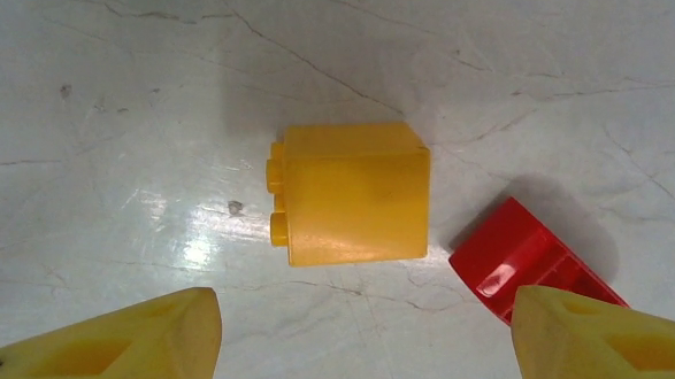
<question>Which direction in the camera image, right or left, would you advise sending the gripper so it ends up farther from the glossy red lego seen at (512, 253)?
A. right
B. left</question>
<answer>B</answer>
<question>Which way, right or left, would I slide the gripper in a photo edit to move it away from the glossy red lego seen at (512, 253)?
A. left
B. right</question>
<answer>A</answer>
